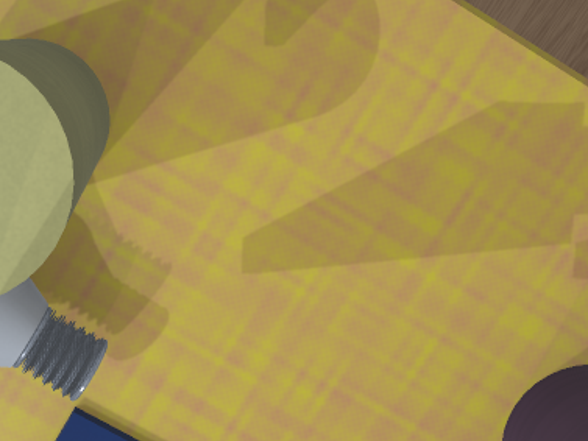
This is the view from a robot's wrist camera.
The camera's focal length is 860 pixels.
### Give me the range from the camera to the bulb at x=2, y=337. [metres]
It's about 0.187 metres away.

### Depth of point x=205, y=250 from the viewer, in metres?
Somewhere near 0.217 metres.

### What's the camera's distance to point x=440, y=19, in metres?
It's roughly 0.214 metres from the lens.

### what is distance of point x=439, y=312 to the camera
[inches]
Somewhere near 9.1 inches.

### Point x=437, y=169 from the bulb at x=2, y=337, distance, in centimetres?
11.3 centimetres or so.

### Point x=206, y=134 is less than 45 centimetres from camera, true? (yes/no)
yes

